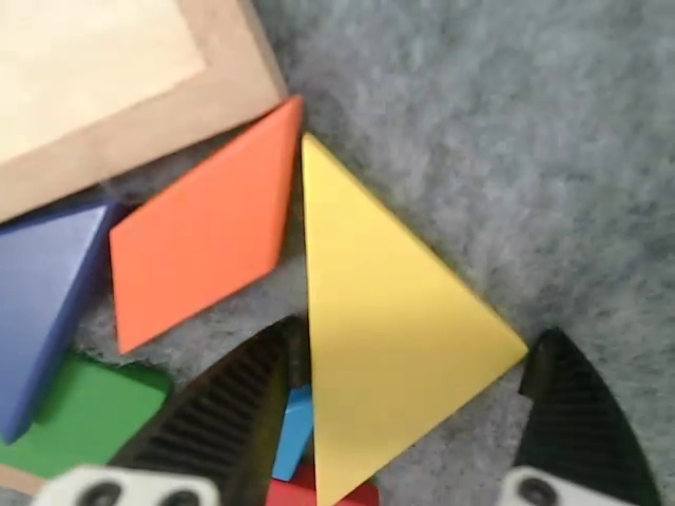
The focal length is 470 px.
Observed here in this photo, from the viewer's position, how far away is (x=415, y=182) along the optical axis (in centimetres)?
9.6

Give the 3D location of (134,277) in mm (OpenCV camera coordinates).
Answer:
(-46, 5, 102)

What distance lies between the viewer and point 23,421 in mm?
113

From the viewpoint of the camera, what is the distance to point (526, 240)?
3.98 inches

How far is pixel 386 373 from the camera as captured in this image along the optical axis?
10.9cm

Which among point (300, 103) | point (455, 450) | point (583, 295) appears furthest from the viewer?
point (455, 450)

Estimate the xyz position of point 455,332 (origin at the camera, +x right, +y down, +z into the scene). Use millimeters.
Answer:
(23, 17, 104)

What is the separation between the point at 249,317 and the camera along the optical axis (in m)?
0.115

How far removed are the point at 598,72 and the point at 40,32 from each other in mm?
101

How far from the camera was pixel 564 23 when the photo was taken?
3.25 inches

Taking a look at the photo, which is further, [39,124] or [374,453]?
[374,453]

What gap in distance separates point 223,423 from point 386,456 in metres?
0.051

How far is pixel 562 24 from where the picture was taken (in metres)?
0.083

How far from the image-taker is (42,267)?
0.101 meters

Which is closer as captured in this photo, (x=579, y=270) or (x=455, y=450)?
(x=579, y=270)

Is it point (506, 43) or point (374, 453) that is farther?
point (374, 453)

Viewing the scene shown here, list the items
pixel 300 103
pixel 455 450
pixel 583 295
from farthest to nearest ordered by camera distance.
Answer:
pixel 455 450, pixel 583 295, pixel 300 103

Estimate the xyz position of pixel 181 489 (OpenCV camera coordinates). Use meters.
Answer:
(-0.025, 0.035, 0.070)

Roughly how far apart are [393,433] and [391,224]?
0.181 feet

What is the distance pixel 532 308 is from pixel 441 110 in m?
0.050

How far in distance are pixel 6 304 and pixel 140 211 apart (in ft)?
0.132

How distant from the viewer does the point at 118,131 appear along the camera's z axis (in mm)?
87

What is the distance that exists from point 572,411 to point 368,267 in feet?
0.154
